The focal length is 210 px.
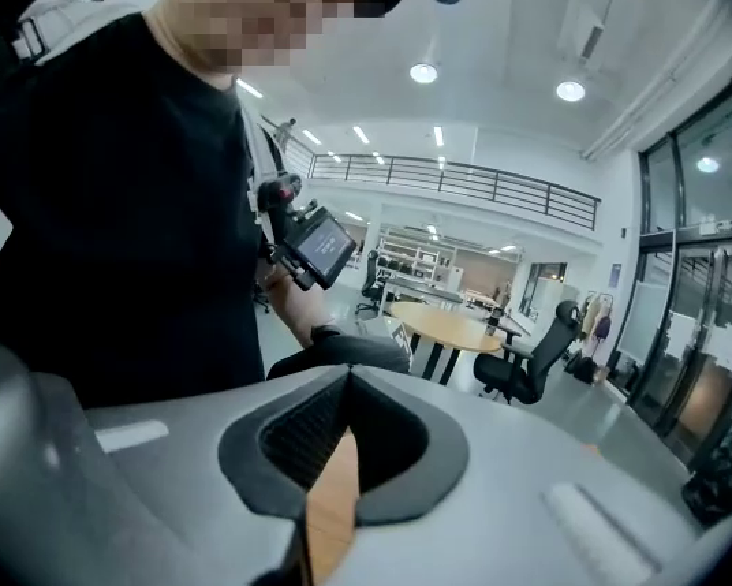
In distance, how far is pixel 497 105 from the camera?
2.55m

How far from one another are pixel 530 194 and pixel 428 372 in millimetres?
3903

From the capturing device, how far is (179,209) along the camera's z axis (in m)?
0.12

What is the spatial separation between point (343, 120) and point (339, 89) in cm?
85.5

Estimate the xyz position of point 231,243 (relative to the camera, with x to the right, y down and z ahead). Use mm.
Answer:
(-128, -45, 172)

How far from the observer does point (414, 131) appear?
12.210 feet

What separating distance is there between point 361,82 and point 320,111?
1.29m

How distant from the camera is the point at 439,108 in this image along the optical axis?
9.916 ft

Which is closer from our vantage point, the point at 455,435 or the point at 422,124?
the point at 455,435

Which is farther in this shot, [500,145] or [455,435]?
[500,145]

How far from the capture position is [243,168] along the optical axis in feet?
0.59

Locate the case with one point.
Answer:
(336, 351)

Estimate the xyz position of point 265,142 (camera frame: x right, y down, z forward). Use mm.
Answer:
(-139, -208, 226)

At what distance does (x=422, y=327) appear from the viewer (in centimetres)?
148.1

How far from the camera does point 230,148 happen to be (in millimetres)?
159

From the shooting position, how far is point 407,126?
11.995 feet

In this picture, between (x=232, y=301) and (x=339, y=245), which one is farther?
(x=339, y=245)

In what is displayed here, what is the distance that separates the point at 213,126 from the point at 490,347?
5.504 feet
